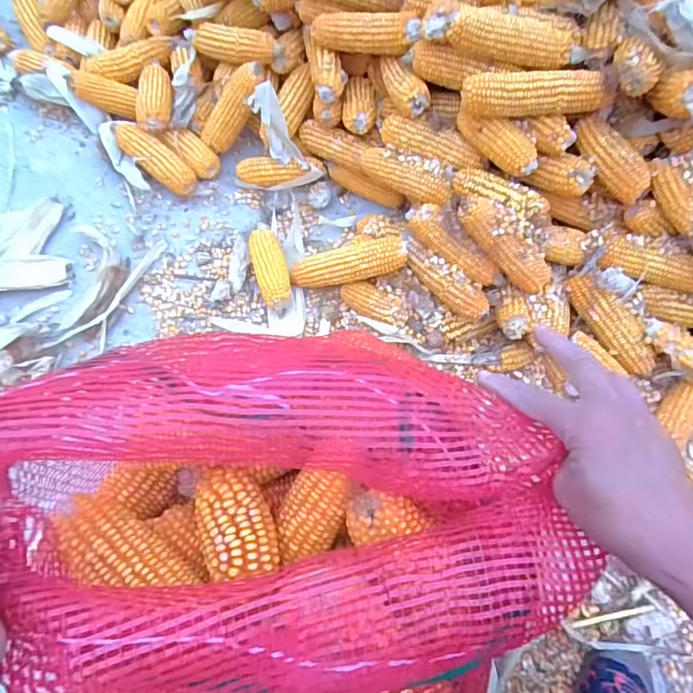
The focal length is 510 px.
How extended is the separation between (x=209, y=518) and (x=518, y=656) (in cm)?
46.5

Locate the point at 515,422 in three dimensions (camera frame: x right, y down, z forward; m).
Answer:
(0.109, 0.049, 0.327)

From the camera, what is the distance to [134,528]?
341 millimetres

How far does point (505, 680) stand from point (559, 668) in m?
0.07

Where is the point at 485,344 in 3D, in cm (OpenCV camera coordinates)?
(20.0, -0.2, 73.2)

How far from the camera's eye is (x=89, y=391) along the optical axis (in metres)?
0.27

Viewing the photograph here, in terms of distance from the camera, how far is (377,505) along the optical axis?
34.1 cm

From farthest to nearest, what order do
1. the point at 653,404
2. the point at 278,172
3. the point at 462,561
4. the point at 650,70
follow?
the point at 278,172 > the point at 653,404 > the point at 650,70 > the point at 462,561

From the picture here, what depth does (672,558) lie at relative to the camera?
0.829 feet

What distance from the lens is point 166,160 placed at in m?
0.76

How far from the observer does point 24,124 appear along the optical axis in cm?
80.0

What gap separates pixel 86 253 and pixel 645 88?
0.74m

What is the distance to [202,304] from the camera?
740 millimetres

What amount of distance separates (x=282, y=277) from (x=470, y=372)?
299mm

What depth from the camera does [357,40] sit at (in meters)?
0.66

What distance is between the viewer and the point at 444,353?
725mm

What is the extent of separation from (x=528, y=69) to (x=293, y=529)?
0.56m

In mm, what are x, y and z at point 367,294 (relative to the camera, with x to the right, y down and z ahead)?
(30, -74, 721)

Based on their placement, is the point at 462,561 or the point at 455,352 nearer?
the point at 462,561

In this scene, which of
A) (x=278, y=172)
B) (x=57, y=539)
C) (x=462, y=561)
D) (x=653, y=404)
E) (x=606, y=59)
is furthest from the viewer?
(x=278, y=172)

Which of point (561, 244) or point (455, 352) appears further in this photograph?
point (455, 352)

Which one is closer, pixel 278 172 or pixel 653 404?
pixel 653 404

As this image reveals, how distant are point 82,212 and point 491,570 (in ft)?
2.49
